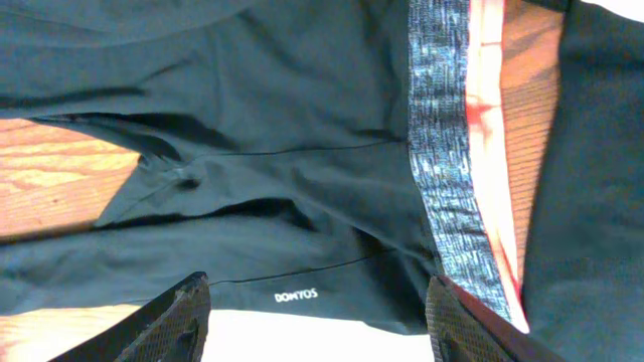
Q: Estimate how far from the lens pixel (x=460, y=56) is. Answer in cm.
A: approximately 21.3 cm
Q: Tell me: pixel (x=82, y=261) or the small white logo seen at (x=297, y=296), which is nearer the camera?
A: the small white logo seen at (x=297, y=296)
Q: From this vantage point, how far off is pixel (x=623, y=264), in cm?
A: approximately 22.1 cm
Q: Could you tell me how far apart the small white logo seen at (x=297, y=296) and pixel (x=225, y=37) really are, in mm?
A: approximately 217 mm
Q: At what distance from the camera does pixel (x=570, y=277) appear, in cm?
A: approximately 23.2 cm
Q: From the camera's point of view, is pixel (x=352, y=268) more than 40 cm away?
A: no
